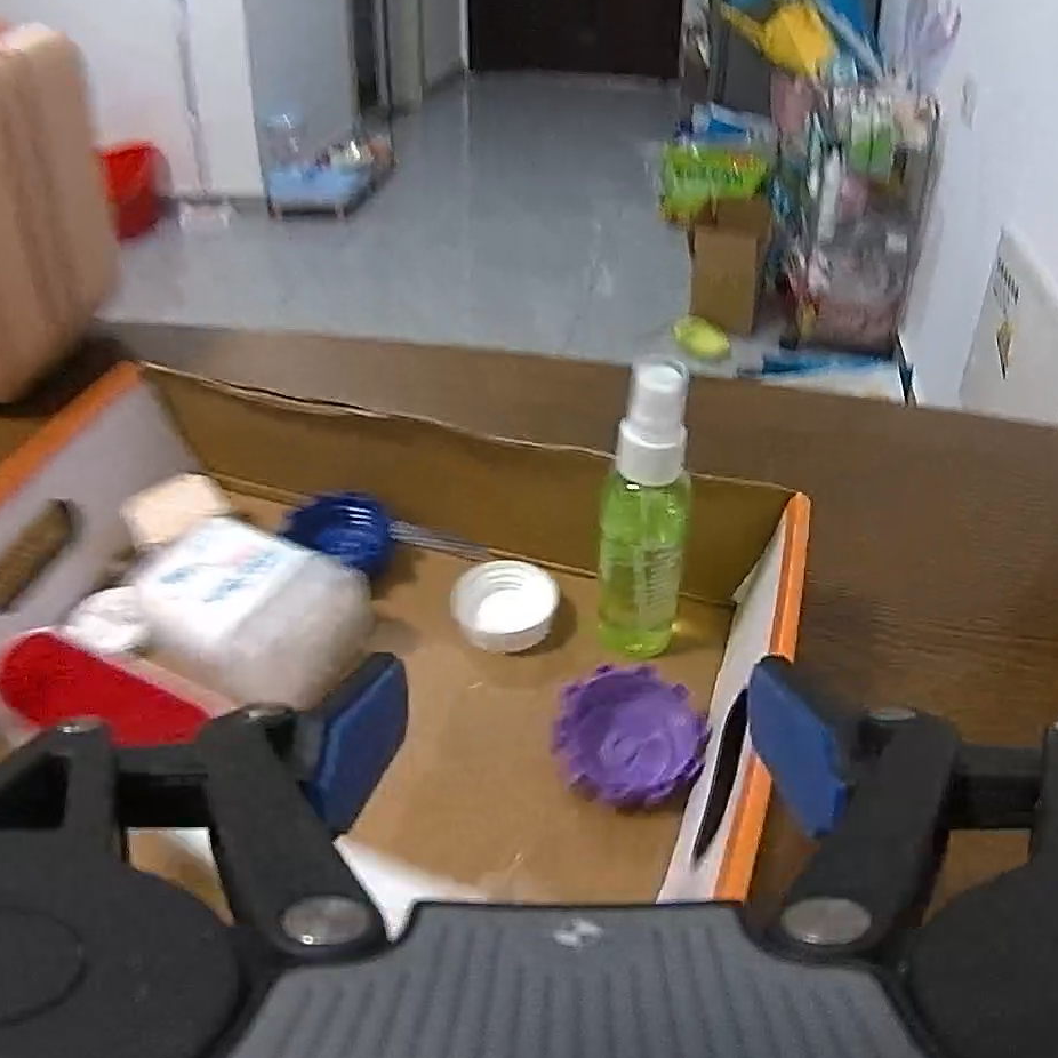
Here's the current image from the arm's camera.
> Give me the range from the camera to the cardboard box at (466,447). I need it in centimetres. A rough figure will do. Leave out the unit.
36
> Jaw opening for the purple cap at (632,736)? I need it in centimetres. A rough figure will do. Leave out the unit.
6
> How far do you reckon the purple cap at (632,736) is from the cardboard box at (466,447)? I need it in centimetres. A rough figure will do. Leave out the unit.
14
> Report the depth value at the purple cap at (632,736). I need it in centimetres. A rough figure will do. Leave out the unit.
29
